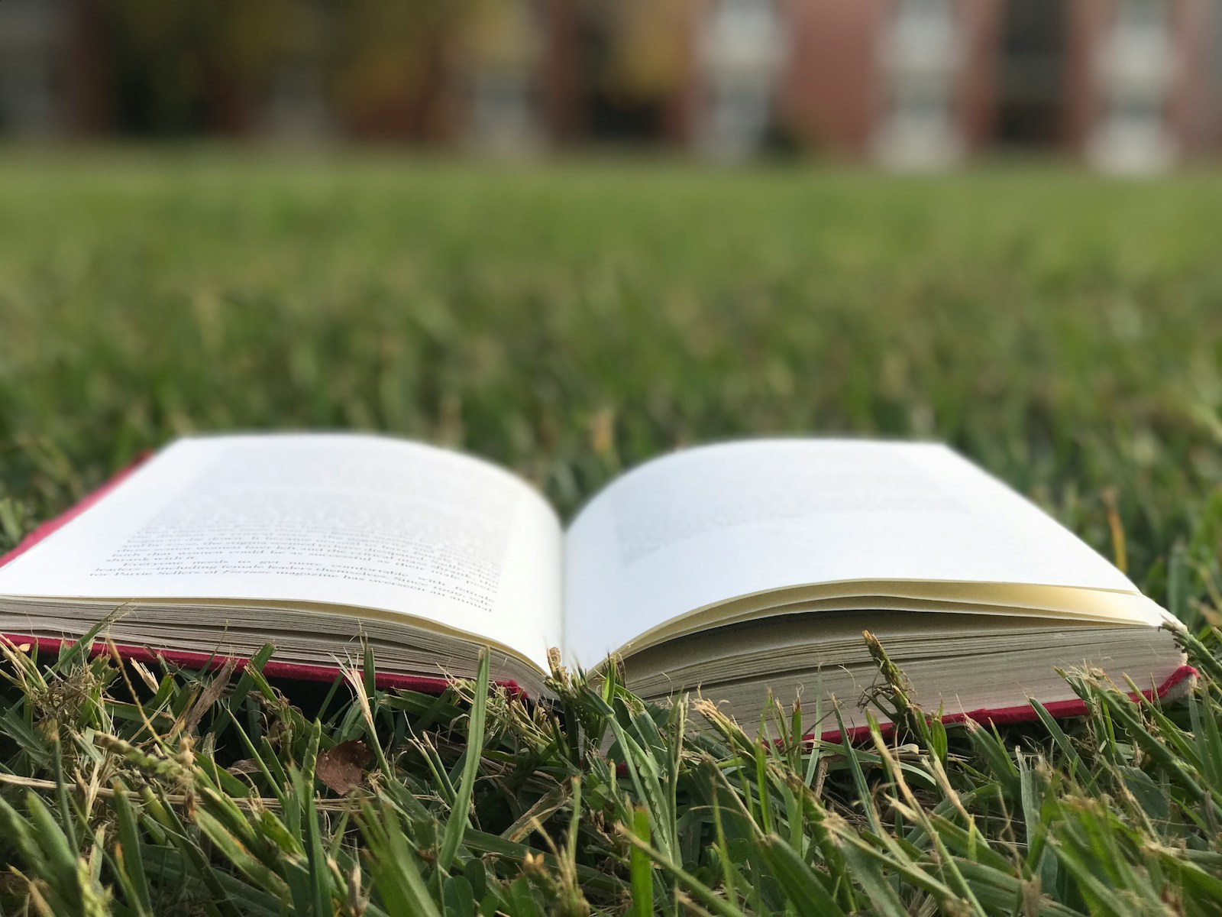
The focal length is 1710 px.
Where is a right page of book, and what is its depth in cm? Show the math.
Pixel: (814, 542)
Opposite edges: (565, 547), (1107, 562)
Apparent size = sqrt((1107 - 565)^2 + (562 - 547)^2) = 542 px
Actual size: about 13.3 cm
Distance = focal length * actual size / apparent size = 1710 * 13.3 / 542 = 42.0 cm
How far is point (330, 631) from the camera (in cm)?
38.0
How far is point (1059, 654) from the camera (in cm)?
38.4
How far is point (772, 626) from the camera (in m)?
0.39
